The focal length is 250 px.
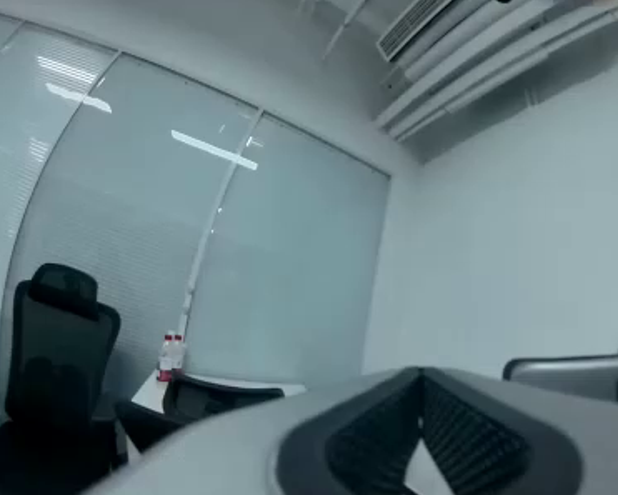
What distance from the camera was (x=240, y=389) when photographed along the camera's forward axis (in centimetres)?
68.9

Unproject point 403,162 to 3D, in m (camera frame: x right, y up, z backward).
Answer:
(0.874, 0.838, -2.232)

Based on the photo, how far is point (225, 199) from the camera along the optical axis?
171.4 centimetres

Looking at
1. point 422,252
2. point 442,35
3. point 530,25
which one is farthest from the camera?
point 422,252

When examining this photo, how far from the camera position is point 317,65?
2081 mm

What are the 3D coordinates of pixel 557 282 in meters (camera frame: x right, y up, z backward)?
(1.187, -0.185, -0.823)

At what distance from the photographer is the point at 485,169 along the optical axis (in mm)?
1443

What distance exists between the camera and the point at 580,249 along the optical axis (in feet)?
2.414

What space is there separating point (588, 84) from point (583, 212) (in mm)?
928

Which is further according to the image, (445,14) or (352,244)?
(352,244)

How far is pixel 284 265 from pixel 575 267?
5.722ft

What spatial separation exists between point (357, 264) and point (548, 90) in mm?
1952

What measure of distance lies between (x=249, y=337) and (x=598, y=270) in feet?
6.551

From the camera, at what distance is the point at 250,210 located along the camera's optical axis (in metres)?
1.758

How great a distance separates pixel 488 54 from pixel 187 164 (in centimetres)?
210.6

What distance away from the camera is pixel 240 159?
1779mm

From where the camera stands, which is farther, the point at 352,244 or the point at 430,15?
the point at 352,244

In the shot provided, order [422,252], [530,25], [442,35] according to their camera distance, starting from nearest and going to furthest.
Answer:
[530,25] < [442,35] < [422,252]

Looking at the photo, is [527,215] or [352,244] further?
[352,244]

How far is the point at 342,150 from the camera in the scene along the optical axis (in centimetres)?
205.3

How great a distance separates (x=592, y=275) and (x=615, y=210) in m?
0.354

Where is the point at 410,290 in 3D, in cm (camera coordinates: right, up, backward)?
(78.5, -35.3, -185.9)

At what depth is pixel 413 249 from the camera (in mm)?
1965
